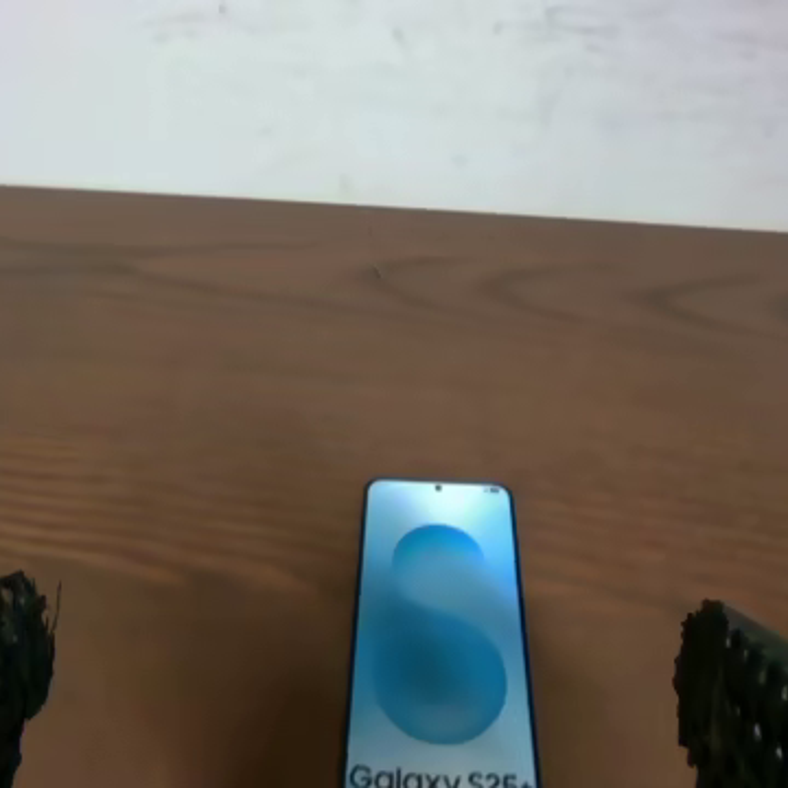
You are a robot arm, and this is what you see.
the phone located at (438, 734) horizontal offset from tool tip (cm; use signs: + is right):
3
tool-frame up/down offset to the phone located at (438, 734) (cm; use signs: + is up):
-17
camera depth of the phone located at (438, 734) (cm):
28
